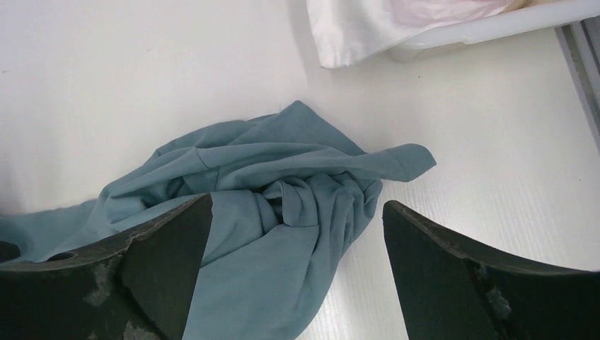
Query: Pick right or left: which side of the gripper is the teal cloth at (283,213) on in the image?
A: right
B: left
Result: B
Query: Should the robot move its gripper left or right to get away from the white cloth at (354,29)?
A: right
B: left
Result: B
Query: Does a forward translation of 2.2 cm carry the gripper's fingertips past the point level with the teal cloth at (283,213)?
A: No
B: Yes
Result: A
